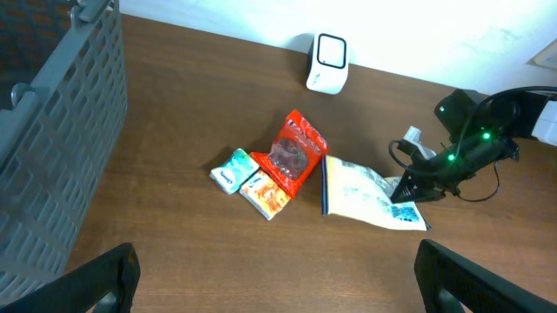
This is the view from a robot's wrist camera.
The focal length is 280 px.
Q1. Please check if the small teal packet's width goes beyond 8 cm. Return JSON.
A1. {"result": false}

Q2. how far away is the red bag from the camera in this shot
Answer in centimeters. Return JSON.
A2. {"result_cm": 54.6}

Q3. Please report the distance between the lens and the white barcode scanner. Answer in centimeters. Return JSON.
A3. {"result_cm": 65.7}

